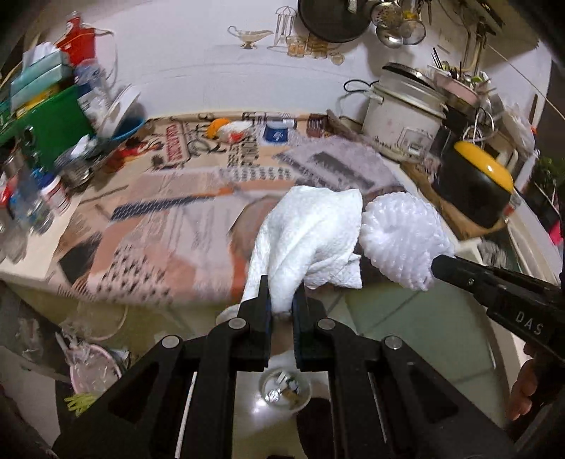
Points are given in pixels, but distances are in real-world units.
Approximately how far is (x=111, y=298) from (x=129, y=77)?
0.62 metres

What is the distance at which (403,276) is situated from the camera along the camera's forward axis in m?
0.14

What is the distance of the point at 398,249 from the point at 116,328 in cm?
71.7

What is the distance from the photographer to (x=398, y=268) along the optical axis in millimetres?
133

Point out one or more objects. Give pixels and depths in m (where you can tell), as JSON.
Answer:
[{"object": "orange-and-white wrapper", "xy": [226, 131], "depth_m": 0.468}, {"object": "black-and-yellow pot", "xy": [477, 184]}, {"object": "clear bowl", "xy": [284, 388]}, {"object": "crumpled white paper towel", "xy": [307, 237], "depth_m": 0.102}, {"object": "green box", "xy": [53, 127]}, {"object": "newspaper-covered table", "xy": [170, 219], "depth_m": 0.314}]

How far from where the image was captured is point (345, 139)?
2.044ft

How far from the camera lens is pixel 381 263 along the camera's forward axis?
0.437ft

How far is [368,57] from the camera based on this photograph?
1.650ft

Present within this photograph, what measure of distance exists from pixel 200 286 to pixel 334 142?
1.751 ft

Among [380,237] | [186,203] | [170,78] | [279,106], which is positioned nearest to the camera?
[380,237]

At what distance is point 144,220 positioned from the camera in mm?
305

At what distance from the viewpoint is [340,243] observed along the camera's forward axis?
0.11 metres

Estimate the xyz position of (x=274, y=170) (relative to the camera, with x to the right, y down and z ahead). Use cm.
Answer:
(-1.6, -11.8, 44.0)

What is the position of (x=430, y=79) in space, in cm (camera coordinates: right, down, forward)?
(39.5, -39.5, 37.5)

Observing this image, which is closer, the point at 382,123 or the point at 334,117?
the point at 382,123

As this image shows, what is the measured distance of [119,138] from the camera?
1.321 feet

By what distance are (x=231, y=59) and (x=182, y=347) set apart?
2.199ft

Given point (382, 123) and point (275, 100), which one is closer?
point (382, 123)
